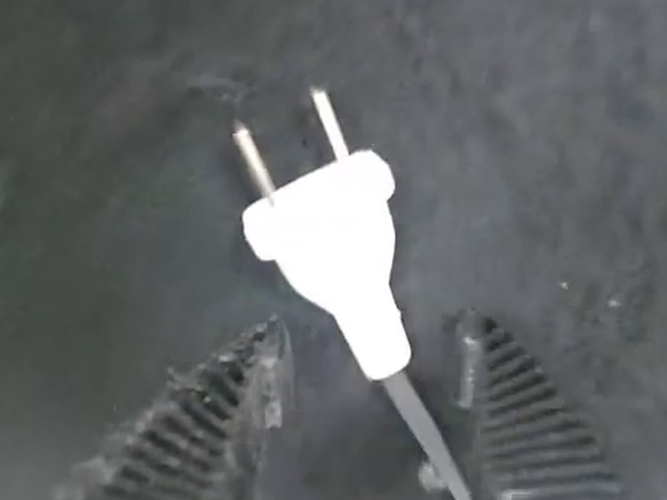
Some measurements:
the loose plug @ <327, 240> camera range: 0.114 m
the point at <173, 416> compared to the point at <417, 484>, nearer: the point at <173, 416>
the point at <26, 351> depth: 0.123 m
